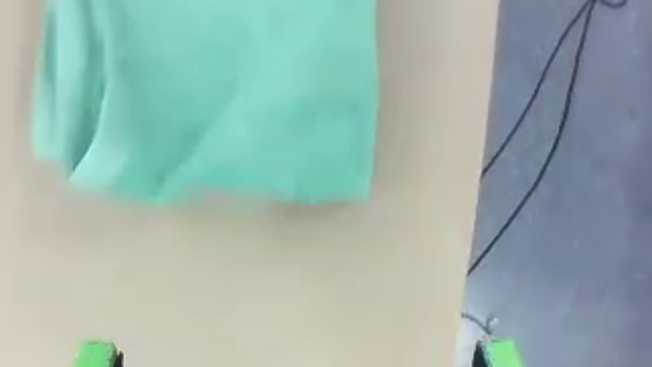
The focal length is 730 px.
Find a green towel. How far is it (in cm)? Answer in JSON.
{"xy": [211, 31], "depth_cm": 36.4}
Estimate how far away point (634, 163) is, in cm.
134.9
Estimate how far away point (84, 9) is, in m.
0.36
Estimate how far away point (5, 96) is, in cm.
39.4
